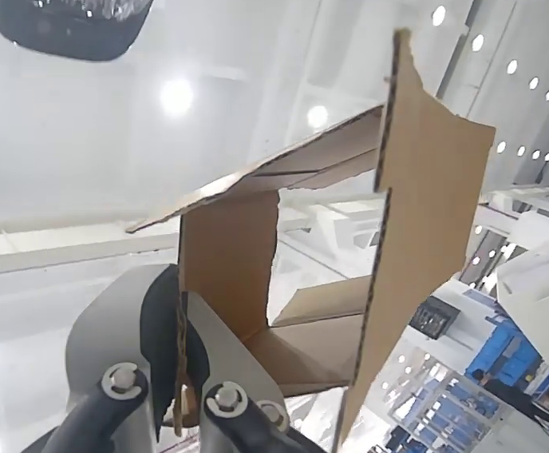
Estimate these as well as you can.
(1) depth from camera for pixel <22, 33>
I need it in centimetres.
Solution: 31.9 cm
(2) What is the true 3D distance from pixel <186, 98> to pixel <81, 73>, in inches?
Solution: 67.6 in
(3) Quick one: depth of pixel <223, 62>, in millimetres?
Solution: 6685 mm
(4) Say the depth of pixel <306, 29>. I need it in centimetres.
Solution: 732.6 cm
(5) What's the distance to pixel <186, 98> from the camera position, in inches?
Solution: 256.1 in
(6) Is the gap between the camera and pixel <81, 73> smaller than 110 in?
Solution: no
